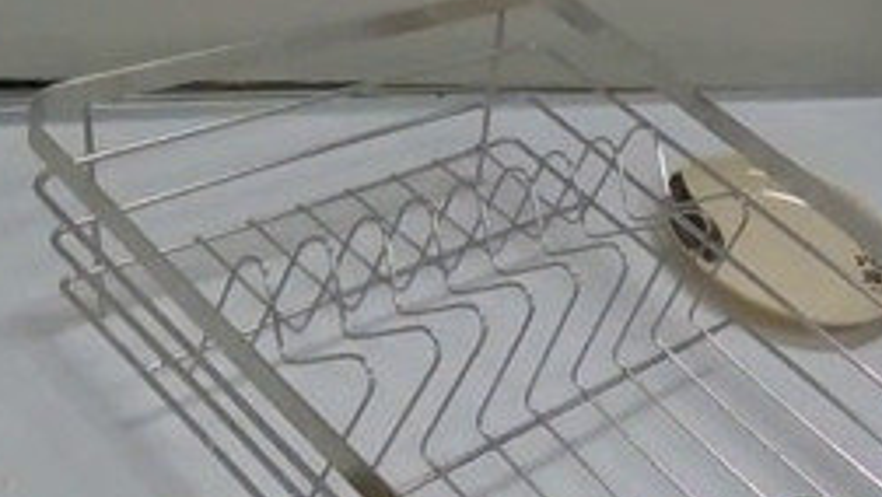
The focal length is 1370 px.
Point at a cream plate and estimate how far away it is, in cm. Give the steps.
Location: (750, 232)
Edges: (669, 174), (871, 324)
Size in the image = √((871 - 669)² + (324 - 174)²) = 252 px
True size ≈ 14.7 cm
Distance from the camera = focal length · true size / size in the image = 1370 · 14.7 / 252 = 79.9 cm
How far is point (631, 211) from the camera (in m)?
0.80
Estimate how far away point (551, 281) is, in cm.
72.7
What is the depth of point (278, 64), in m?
0.78
